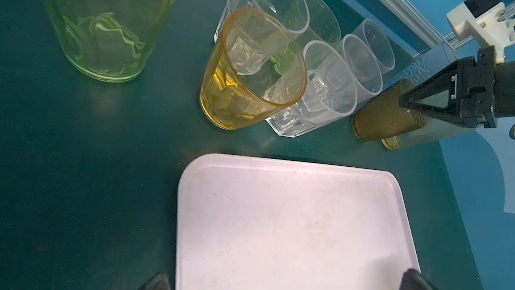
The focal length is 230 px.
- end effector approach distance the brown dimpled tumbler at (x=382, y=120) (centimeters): 26.8
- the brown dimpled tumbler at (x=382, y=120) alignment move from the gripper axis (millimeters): right 150, then down 47
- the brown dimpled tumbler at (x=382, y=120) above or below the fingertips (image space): above
